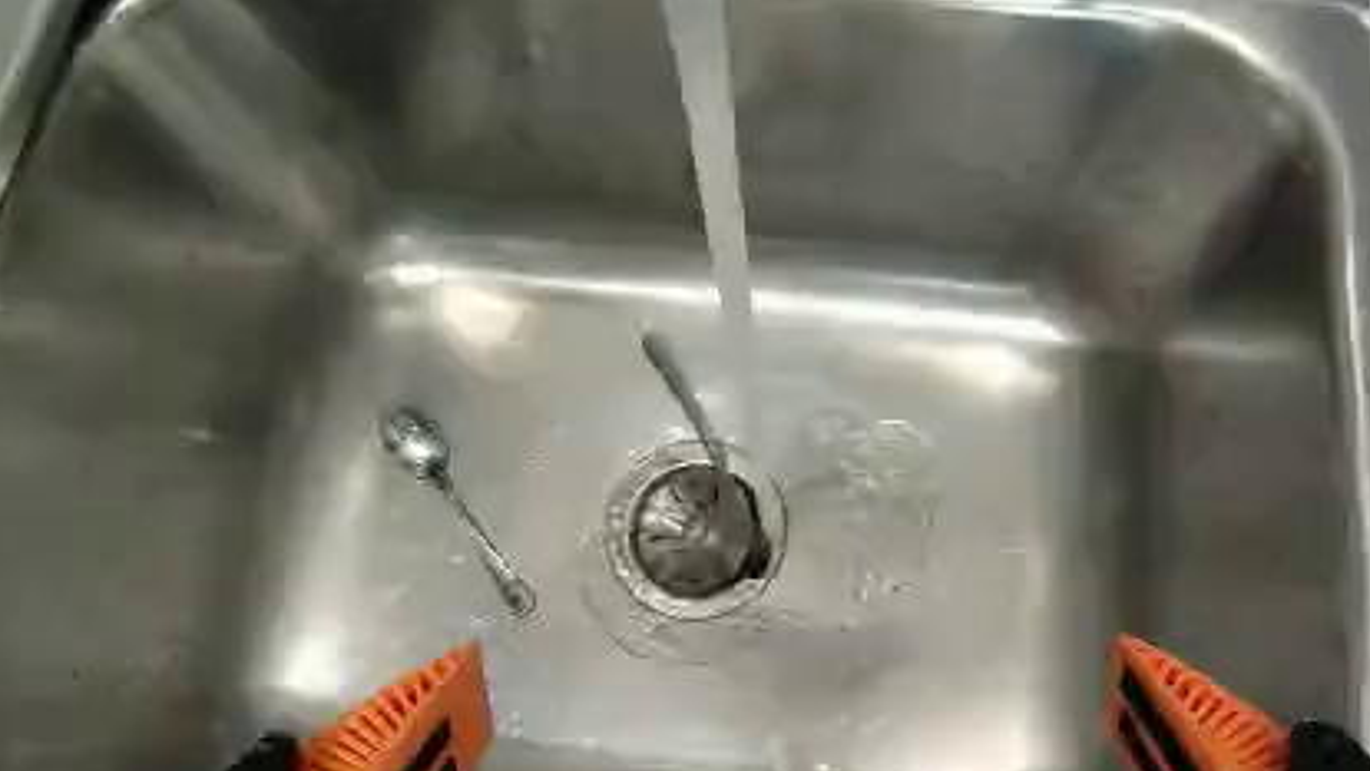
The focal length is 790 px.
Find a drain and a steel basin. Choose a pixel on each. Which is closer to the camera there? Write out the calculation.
Drain: pixel (689, 531), depth ~ 50.0 cm
Steel basin: pixel (236, 263), depth ~ 41.6 cm
Comparison: 41.6 < 50.0
Closer to the camera: steel basin
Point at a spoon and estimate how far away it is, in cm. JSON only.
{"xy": [411, 431], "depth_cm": 49.5}
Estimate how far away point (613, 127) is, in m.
0.412
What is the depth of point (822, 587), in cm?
48.6
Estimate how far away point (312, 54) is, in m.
0.382
